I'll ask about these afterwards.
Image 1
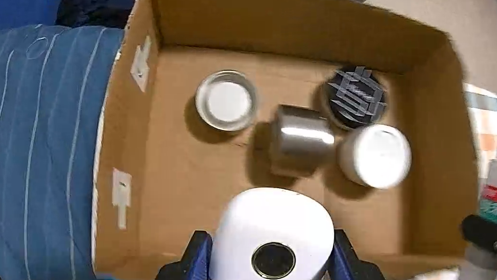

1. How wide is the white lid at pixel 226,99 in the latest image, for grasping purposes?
about 6.0 cm
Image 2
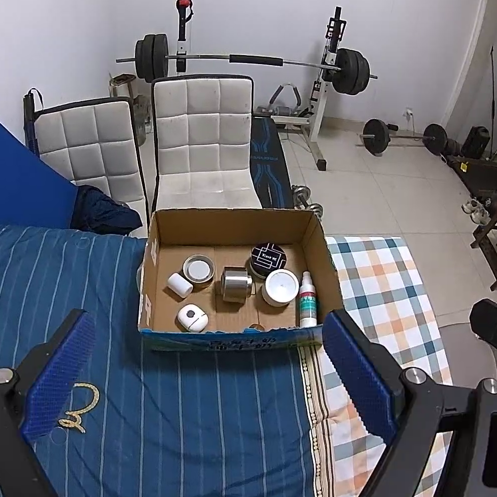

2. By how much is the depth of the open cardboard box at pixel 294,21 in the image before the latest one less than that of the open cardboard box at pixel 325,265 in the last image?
26.4 cm
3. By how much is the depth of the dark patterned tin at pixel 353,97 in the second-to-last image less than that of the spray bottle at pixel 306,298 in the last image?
24.0 cm
